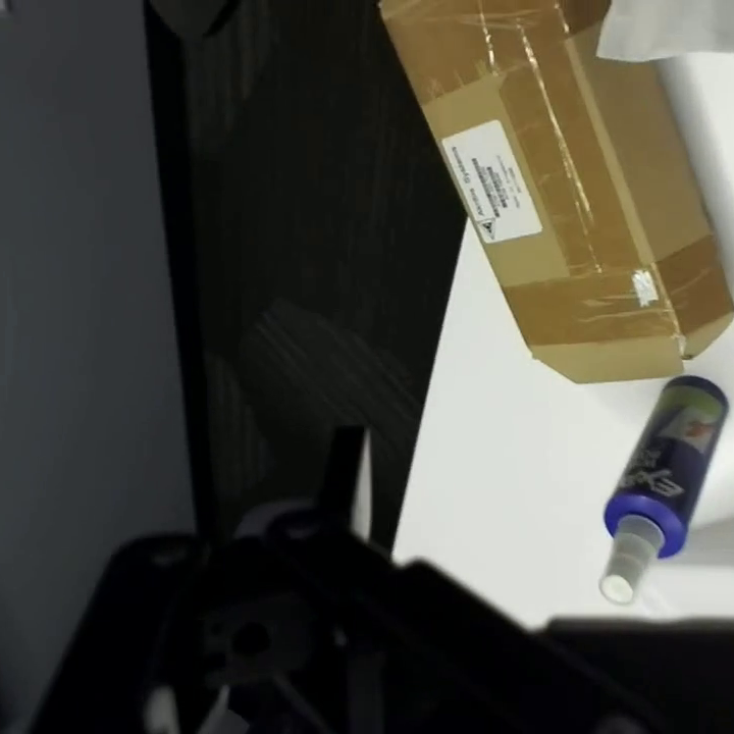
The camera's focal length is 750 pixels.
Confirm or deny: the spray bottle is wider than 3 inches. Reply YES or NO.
NO
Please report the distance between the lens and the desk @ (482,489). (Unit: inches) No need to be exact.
29 inches
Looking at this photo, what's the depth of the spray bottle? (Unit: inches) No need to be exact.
19 inches
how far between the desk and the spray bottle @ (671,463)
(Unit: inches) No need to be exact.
11 inches
